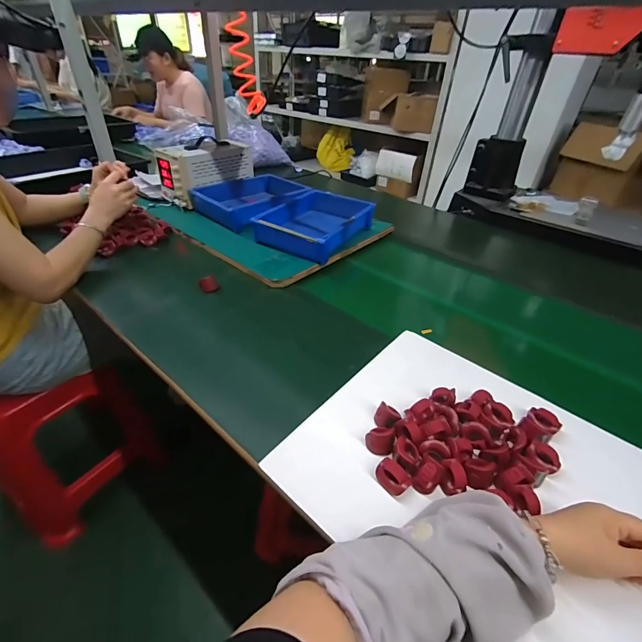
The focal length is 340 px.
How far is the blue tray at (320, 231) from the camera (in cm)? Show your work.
Edge pixels: (251, 224), (374, 204)
Real span ≈ 33.8 cm
Span in pixels = √((374 - 251)² + (224 - 204)²) = 125 px
Depth = focal length × real span / span in pixels = 340 × 33.8 / 125 = 91.9 cm
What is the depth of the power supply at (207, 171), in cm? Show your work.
Edge pixels: (160, 181), (252, 162)
Real span ≈ 29.8 cm
Span in pixels = √((252 - 160)² + (181 - 162)²) = 94 px
Depth = focal length × real span / span in pixels = 340 × 29.8 / 94 = 107.8 cm
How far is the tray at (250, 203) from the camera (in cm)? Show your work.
Edge pixels: (196, 211), (311, 188)
Real span ≈ 35.6 cm
Span in pixels = √((311 - 196)² + (211 - 188)²) = 117 px
Depth = focal length × real span / span in pixels = 340 × 35.6 / 117 = 103.5 cm
